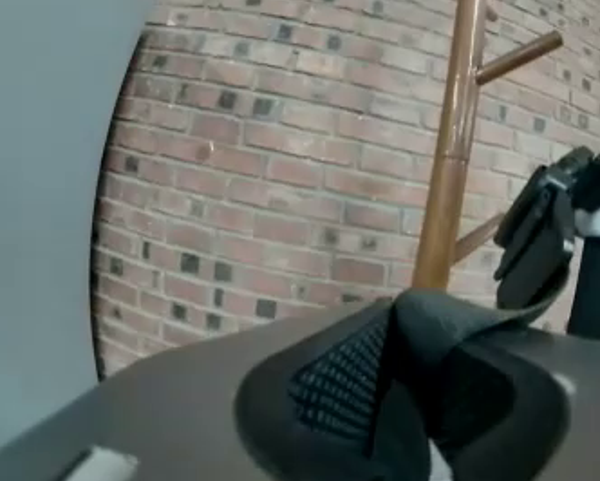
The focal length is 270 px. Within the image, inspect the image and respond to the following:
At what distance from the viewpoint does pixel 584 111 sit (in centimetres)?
39.8

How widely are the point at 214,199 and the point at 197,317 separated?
26.6 centimetres

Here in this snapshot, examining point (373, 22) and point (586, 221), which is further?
point (373, 22)

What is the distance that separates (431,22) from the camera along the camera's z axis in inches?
17.02

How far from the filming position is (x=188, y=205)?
59.9cm

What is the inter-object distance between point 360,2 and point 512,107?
0.44 meters

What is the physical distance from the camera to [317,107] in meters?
0.52

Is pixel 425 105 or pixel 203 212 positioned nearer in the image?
pixel 425 105

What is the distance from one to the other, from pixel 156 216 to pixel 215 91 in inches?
11.67

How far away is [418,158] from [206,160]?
445 millimetres

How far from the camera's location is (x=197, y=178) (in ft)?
1.92

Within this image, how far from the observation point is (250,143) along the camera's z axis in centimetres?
55.4

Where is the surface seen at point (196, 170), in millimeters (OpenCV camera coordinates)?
(-224, -137, 583)

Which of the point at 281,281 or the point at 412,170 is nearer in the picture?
the point at 412,170

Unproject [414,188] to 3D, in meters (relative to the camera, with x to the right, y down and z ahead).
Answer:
(0.233, -0.102, 0.521)

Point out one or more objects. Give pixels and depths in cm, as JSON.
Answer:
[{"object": "rack", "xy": [458, 69], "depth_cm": 18.0}]

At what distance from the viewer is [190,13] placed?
51.6 centimetres

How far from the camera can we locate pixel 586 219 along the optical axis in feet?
0.38
